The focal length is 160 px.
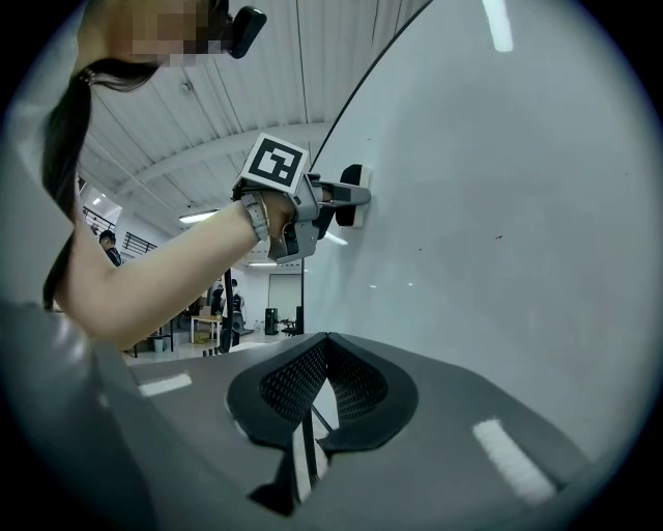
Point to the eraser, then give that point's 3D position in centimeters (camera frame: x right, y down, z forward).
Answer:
[352,175], at (3.4, -15.3, 25.8)

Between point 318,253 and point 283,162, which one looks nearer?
point 283,162

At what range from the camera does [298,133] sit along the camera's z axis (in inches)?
44.05

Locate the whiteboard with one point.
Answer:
(497, 208)

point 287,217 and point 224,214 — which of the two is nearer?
point 224,214

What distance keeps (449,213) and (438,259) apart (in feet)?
0.16

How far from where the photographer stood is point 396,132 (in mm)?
190

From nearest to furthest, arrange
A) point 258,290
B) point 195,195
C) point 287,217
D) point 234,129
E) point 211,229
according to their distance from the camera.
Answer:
point 211,229 < point 287,217 < point 234,129 < point 195,195 < point 258,290

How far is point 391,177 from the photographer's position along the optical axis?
0.20 metres

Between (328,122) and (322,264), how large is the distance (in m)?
1.45

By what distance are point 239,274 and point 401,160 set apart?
13.544ft

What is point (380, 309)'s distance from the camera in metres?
0.21

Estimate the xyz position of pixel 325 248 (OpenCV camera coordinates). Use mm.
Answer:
(-19, -32, 379)

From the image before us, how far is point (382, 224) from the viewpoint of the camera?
0.22 meters

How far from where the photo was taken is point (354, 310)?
260 mm

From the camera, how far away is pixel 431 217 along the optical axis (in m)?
0.15

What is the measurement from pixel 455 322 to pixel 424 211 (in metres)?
0.12

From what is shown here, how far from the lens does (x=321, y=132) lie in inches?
44.43

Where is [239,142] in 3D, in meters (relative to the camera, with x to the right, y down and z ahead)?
(-0.850, -1.078, 1.089)
